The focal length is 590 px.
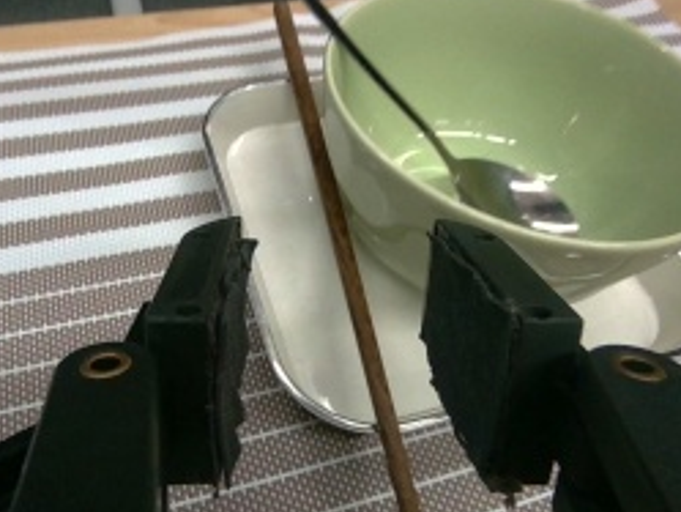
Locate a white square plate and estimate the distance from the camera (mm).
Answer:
[283,272], 205 mm

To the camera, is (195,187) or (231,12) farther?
(231,12)

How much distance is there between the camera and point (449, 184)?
23.1cm

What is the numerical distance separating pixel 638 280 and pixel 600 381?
173mm

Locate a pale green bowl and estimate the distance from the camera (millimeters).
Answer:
[578, 97], 220 millimeters

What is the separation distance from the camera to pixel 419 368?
0.19 m

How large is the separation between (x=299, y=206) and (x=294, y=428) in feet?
0.28

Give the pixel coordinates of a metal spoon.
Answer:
(507,190)

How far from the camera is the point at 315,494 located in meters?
0.16

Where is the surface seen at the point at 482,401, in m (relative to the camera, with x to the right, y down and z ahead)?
(0.019, 0.020, 0.085)

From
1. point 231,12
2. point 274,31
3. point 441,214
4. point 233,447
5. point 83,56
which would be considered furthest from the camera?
point 231,12

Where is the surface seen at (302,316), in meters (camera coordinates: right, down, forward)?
(-0.013, 0.020, 0.195)

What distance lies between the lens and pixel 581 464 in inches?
2.92

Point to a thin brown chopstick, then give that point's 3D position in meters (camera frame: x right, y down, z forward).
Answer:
(337, 236), at (-0.001, -0.006, 0.188)

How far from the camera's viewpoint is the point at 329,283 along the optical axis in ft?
0.67

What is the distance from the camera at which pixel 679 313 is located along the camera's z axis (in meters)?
0.21

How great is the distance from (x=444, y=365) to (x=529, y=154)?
156 millimetres

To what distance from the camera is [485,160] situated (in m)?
0.22

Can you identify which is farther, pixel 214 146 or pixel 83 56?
pixel 83 56

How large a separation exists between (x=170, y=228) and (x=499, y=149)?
128mm

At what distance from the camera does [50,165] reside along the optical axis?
219 millimetres
